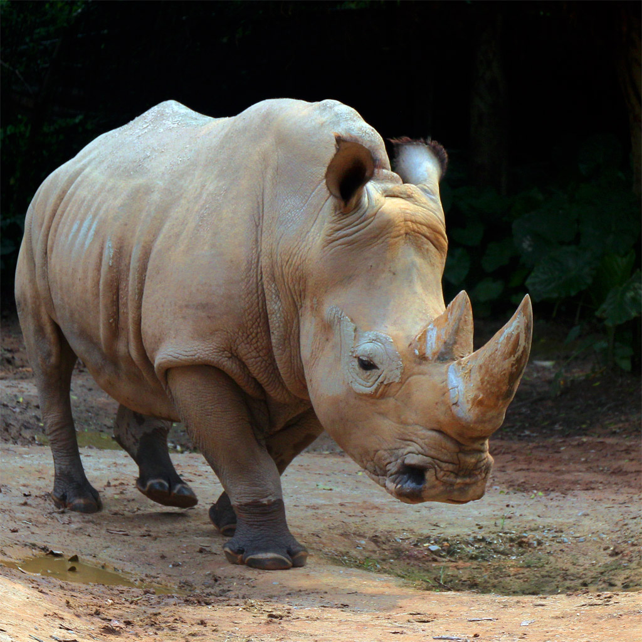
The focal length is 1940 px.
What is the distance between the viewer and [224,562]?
352 inches

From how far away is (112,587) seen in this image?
7934 mm

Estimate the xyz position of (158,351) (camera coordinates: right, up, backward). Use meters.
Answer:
(-0.73, -0.14, -8.77)

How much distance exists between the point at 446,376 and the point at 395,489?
57 centimetres

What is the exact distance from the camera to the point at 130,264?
9.32m

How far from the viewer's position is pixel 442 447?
714cm

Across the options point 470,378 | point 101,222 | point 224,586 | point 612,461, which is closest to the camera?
point 470,378

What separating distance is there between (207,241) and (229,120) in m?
1.19

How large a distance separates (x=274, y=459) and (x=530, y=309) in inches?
130

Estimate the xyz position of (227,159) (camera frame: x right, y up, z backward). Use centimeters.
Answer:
(-44, 75, -902)

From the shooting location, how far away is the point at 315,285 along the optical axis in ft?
26.6

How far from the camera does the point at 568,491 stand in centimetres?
1250

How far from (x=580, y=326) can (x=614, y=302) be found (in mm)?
1565

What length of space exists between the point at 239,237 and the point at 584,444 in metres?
7.40

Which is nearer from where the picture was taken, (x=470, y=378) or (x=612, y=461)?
(x=470, y=378)

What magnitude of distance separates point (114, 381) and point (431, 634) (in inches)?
152

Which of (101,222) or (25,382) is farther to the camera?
(25,382)

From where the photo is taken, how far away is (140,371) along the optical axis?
9648 mm

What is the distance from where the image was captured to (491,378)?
675cm

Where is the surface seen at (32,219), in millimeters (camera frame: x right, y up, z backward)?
(-1684, 596, -11352)

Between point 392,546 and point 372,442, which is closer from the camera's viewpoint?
point 372,442

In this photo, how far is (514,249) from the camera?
73.2 feet

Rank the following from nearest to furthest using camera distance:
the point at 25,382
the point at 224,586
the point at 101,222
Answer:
the point at 224,586, the point at 101,222, the point at 25,382
